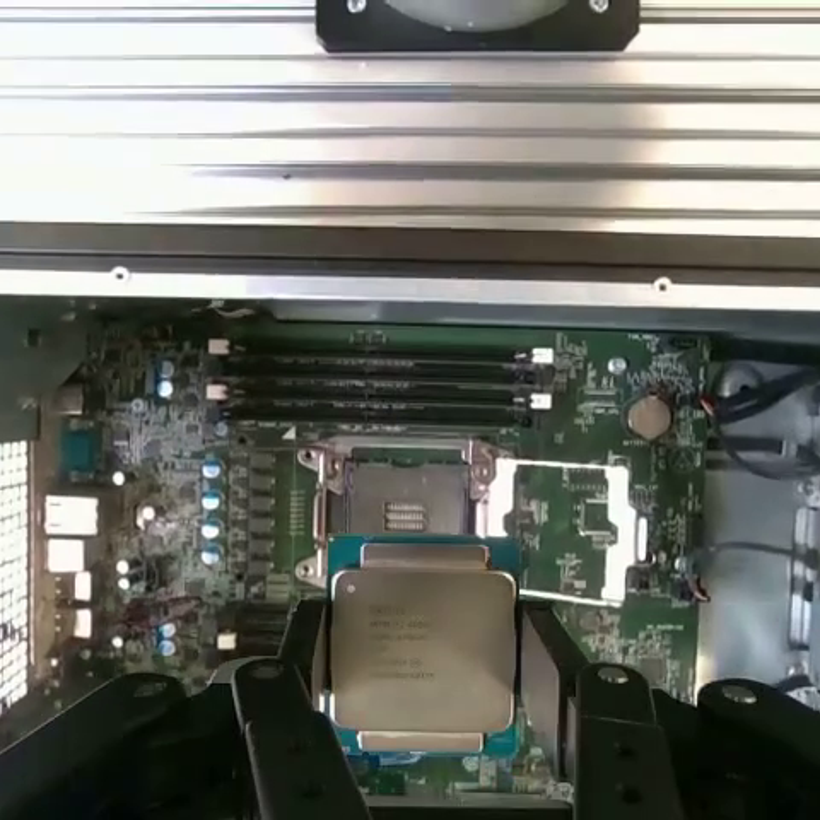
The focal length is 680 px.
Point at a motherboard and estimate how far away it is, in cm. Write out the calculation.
Pixel: (241, 439)
Endpoints: (103, 497), (701, 508)
Size in pixels = sqrt((701 - 103)^2 + (508 - 497)^2) = 598 px
Actual size: about 28.4 cm
Distance = focal length * actual size / size in pixels = 680 * 28.4 / 598 = 32.3 cm
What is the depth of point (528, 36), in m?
0.16
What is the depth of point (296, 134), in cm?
16.7
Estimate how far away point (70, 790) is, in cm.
8.4
